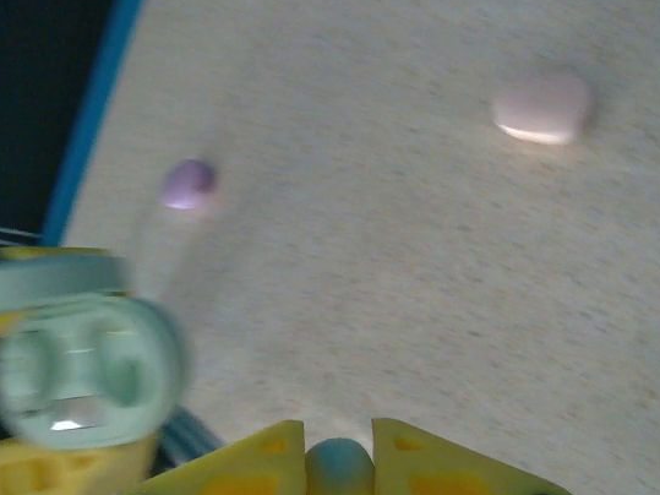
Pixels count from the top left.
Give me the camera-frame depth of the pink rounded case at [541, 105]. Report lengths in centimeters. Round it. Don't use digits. Thirty centimetres
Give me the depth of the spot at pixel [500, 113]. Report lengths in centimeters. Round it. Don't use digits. Thirty-two centimetres
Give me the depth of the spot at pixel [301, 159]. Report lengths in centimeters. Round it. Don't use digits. Forty-four centimetres
